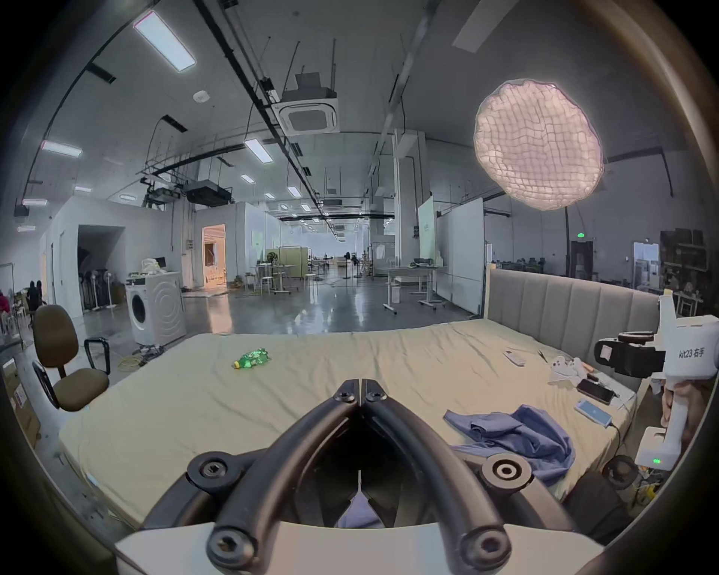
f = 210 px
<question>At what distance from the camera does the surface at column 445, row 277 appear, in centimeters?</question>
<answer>The surface at column 445, row 277 sits about 411.5 cm away.</answer>
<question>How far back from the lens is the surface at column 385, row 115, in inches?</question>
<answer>It's 191.5 in away.</answer>
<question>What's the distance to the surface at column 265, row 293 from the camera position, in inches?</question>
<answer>The surface at column 265, row 293 sits about 217.1 in away.</answer>
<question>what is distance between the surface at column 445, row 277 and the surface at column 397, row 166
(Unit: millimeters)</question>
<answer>It's about 4111 mm.</answer>
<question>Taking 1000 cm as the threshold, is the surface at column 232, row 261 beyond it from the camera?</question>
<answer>No</answer>
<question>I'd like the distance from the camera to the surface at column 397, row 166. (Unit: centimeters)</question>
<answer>597.0 cm from the camera.</answer>
